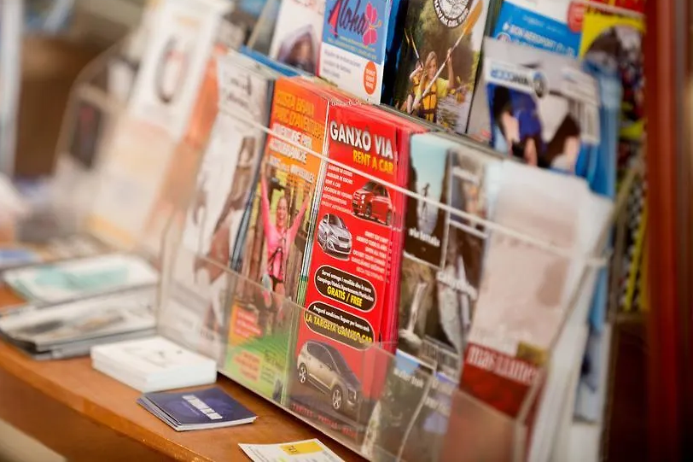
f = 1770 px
1. How long is it, the car rental brochure at (349, 271)?
(A) 0.100 m
(B) 0.070 m
(C) 0.207 m
(D) 0.144 m
C
2. What is the Euclidean distance between the white booklet at (78, 318) and the blue booklet at (196, 409)?
(A) 0.176 m
(B) 0.124 m
A
